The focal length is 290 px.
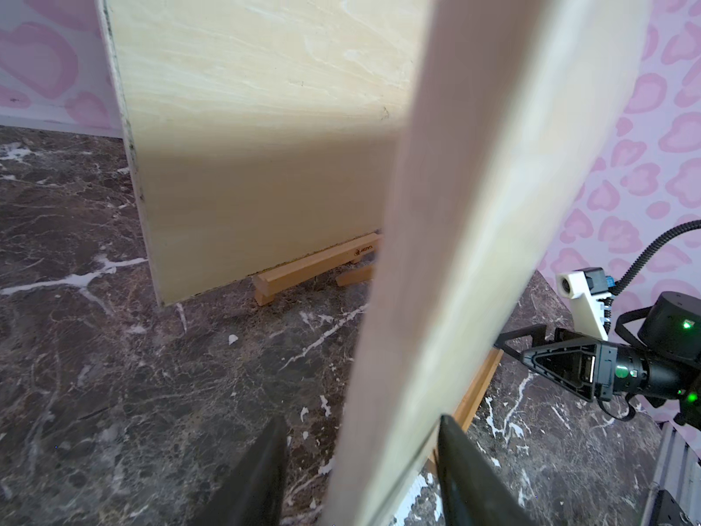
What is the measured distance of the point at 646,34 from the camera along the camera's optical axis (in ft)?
1.869

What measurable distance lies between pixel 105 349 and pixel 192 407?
8.8cm

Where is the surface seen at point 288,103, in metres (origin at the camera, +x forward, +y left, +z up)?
(0.241, 0.050, 0.122)

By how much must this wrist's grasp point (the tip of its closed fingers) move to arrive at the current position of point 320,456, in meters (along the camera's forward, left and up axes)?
(0.189, 0.032, -0.124)

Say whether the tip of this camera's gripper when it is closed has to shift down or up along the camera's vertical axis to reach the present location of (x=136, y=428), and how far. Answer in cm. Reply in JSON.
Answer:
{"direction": "down", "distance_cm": 7.3}

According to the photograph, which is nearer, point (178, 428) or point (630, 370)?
point (178, 428)

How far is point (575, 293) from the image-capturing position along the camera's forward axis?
0.367 metres

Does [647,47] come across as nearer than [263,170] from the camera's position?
No

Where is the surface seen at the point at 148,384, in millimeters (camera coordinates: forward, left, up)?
(259, 172, -97)

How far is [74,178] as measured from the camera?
1.092ft

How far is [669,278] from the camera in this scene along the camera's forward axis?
1.939ft

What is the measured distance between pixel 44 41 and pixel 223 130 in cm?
28.8

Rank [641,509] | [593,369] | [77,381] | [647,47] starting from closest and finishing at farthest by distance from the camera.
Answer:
[77,381] → [593,369] → [641,509] → [647,47]

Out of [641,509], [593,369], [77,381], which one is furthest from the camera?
[641,509]

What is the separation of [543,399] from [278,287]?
45.5cm

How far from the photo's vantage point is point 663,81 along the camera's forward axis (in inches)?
22.09

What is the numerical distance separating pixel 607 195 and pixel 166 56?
84.6 cm

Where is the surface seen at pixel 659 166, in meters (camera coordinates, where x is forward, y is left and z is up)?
(0.580, -0.637, 0.186)

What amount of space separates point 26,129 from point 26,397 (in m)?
0.287

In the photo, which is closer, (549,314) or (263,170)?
(263,170)

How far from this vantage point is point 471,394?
1.273 feet

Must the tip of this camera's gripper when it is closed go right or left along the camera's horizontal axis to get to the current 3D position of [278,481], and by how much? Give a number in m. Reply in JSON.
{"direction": "left", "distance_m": 0.021}

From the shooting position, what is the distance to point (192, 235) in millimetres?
239

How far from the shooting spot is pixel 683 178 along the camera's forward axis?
556 mm

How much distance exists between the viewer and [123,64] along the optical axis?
0.166m

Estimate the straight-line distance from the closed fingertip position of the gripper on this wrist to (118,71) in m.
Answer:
0.210

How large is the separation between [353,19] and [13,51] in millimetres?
362
